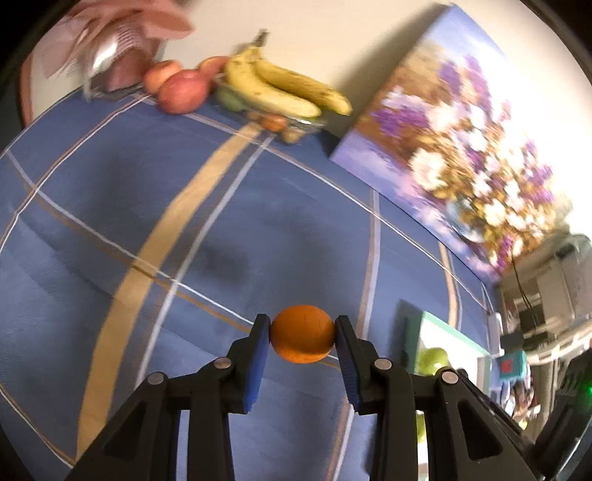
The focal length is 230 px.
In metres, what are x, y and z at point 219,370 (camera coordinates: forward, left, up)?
(0.069, 0.028, -0.039)

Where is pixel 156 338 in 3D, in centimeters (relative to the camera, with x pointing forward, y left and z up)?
(14.7, 11.4, -6.2)

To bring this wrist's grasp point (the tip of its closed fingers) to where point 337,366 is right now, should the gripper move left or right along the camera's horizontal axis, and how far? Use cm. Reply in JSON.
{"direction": "right", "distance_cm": 3.8}

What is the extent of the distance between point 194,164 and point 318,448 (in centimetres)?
33.1

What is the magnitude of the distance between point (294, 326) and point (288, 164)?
25.0 cm

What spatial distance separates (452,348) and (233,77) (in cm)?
55.7

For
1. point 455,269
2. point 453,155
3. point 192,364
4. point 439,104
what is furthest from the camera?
point 455,269

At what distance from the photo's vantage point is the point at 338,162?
35.3 cm

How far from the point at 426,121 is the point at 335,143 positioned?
179 mm

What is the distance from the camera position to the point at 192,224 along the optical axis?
0.200m

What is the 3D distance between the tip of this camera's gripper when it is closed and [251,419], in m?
0.108

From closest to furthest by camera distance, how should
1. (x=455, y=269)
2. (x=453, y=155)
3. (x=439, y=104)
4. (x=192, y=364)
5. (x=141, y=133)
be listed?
1. (x=192, y=364)
2. (x=141, y=133)
3. (x=439, y=104)
4. (x=453, y=155)
5. (x=455, y=269)

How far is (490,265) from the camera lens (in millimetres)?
444

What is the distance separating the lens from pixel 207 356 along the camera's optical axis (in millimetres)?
161

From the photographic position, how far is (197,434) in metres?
0.041

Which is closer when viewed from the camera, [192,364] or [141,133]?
[192,364]

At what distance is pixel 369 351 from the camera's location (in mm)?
84

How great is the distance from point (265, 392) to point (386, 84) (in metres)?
0.413

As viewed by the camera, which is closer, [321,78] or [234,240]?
[234,240]

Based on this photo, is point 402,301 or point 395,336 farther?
point 402,301

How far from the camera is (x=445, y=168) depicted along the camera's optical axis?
1.040ft

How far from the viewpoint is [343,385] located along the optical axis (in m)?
0.203

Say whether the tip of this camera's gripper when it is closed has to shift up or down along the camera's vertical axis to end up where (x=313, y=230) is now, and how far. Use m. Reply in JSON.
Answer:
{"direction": "up", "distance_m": 0.069}

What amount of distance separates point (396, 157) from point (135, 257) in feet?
1.267

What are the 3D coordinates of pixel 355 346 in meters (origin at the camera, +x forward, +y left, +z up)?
(0.085, -0.022, -0.035)

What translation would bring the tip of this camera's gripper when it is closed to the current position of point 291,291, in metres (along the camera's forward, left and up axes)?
(0.091, 0.007, 0.004)

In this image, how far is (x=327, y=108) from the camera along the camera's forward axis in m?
0.293
